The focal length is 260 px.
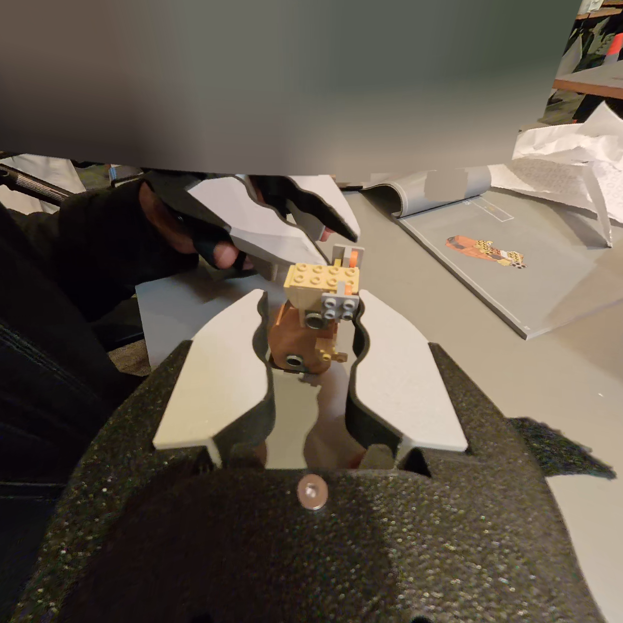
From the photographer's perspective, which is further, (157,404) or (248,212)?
(248,212)

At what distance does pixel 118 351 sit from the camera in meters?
1.138

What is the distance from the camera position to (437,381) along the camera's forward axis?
7.8 centimetres

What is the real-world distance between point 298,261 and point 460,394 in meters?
0.098

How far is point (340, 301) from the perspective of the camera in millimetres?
120

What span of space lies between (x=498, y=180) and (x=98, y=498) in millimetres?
476

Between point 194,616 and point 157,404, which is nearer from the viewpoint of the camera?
point 194,616

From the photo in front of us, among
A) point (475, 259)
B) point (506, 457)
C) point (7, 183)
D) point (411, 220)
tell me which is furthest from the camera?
point (7, 183)

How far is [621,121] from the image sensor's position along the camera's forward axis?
0.966 ft

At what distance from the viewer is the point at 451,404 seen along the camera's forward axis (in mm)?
71

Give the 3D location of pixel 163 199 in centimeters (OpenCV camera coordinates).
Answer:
(-8.5, -6.4, 15.0)

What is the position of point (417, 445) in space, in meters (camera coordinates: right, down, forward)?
(0.025, 0.032, 0.062)

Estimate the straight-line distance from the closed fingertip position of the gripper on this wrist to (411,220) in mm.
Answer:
227

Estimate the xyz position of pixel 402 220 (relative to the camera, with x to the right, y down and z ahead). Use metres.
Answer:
(0.107, -0.107, 0.309)

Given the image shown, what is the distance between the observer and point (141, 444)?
0.199 feet

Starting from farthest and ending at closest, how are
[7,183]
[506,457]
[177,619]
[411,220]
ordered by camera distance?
[7,183], [411,220], [506,457], [177,619]

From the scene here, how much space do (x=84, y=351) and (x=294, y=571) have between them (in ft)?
0.692

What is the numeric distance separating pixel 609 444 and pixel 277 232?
0.759 ft

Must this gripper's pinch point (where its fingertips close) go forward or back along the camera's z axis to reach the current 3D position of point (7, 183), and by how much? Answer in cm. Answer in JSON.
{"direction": "forward", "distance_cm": 23.4}

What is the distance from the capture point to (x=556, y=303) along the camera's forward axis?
22.2 cm

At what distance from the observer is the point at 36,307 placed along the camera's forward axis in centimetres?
15.8

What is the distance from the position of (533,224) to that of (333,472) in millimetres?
376

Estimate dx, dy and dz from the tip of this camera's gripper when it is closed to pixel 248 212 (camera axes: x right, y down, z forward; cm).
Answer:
(-3.5, -4.6, 0.2)

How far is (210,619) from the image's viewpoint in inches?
1.50

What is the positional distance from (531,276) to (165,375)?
0.303 metres

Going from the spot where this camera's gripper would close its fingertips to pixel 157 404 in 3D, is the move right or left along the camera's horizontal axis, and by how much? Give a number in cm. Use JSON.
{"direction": "left", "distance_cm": 4.1}

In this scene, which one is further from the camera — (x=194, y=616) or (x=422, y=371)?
(x=422, y=371)
